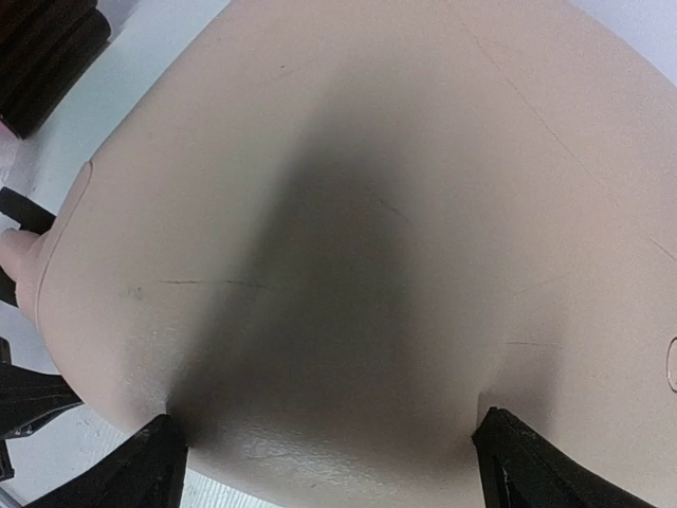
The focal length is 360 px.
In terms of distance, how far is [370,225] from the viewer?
0.116 meters

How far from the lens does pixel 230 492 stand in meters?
0.274

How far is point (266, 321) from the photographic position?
10.6cm

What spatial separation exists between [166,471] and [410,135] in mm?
137

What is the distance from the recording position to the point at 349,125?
0.125 m

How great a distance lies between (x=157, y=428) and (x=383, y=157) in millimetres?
111

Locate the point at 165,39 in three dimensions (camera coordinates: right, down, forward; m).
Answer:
(-0.223, -0.291, 0.397)

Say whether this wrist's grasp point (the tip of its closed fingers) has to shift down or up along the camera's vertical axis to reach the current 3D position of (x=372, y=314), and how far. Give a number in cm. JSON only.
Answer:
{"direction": "up", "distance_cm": 3.3}

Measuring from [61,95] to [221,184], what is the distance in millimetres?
440

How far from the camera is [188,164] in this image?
0.116m

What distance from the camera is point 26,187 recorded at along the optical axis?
12.69 inches

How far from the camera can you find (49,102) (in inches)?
13.33

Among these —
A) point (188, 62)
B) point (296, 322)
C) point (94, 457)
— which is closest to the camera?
point (296, 322)

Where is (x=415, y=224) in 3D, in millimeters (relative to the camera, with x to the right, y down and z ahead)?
(28, -10, 117)

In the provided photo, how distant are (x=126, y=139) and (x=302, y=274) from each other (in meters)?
0.087

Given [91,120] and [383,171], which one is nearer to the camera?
[383,171]

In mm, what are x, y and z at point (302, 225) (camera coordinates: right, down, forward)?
(-9, -9, 115)

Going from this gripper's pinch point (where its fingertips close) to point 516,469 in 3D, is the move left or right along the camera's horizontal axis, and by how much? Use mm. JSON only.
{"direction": "right", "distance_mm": 49}

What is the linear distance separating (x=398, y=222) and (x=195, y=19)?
48.4 cm

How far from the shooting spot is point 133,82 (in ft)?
1.226

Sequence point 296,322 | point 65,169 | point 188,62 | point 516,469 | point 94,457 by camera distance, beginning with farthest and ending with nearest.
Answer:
point 65,169 → point 94,457 → point 188,62 → point 296,322 → point 516,469

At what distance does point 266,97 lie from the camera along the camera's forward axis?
0.412ft

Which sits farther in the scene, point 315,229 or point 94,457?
point 94,457

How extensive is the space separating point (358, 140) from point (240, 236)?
2.07 inches

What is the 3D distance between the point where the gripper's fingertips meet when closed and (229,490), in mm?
260

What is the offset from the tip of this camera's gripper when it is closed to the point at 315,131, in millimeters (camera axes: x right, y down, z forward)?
(-6, -94, 29)
